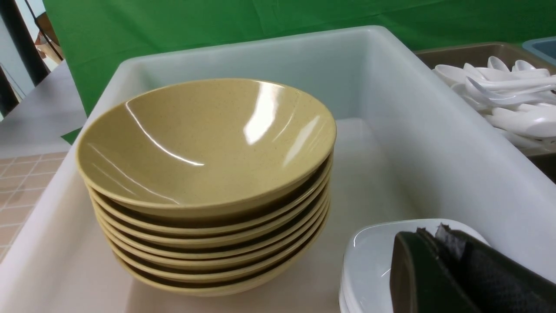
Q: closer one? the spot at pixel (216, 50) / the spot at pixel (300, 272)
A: The spot at pixel (300, 272).
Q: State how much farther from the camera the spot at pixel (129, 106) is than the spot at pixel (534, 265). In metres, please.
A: 0.105m.
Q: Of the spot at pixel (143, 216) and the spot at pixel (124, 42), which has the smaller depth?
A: The spot at pixel (143, 216).
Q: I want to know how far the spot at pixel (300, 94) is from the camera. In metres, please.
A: 0.408m.
